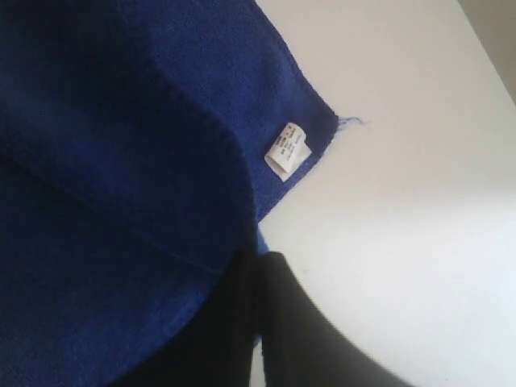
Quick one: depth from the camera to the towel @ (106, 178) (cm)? Approx. 15.0 cm
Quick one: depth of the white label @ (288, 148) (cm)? Approx. 20.0 cm
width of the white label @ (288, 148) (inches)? Approx. 0.8 in
